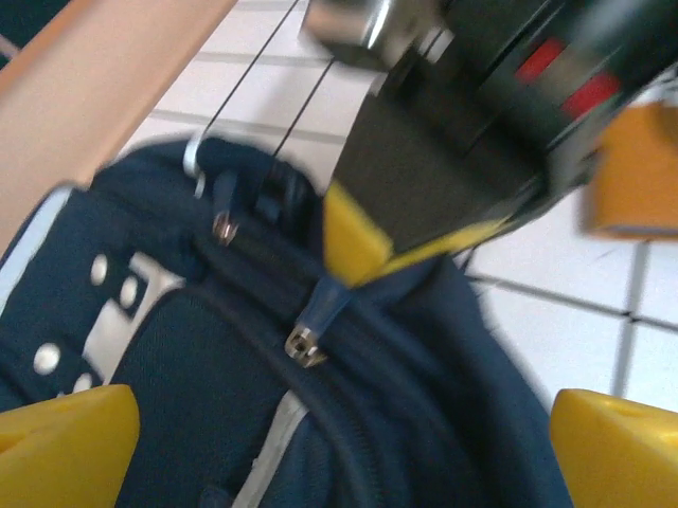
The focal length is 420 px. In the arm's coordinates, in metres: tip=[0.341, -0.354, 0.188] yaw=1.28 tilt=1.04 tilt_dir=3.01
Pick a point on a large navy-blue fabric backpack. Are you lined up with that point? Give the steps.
Large navy-blue fabric backpack: at (400, 428)
Spot straight below the gripper: (422, 474)
Error right in the picture ≈ -0.001 m
Error up in the picture ≈ 0.013 m
Picture right, in the arm's axes = (cos(yaw), sin(yaw)) = (cos(1.28), sin(1.28)) = (0.287, 0.958)
Picture up, in the arm's axes = (-sin(yaw), cos(yaw)) = (-0.958, 0.287)
Move = error right × picture right + error up × picture up = -0.001 × (0.287, 0.958) + 0.013 × (-0.958, 0.287) = (-0.013, 0.003) m
Target = tip + move = (0.341, -0.354) + (-0.013, 0.003) = (0.328, -0.351) m
Distance to move = √((-0.013)² + 0.003²) = 0.013 m
Lined up (within 0.02 m)? 0.013 < 0.02, so yes
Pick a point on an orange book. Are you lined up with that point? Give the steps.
Orange book: at (634, 187)
Spot straight below the gripper: (422, 474)
Error right in the picture ≈ 0.157 m
Error up in the picture ≈ 0.161 m
Picture right, in the arm's axes = (cos(yaw), sin(yaw)) = (cos(1.28), sin(1.28)) = (0.287, 0.958)
Picture up, in the arm's axes = (-sin(yaw), cos(yaw)) = (-0.958, 0.287)
Move = error right × picture right + error up × picture up = 0.157 × (0.287, 0.958) + 0.161 × (-0.958, 0.287) = (-0.109, 0.197) m
Target = tip + move = (0.341, -0.354) + (-0.109, 0.197) = (0.232, -0.157) m
Distance to move = √((-0.109)² + 0.197²) = 0.225 m
Lined up (within 0.02 m)? 0.225 ≥ 0.02, so no
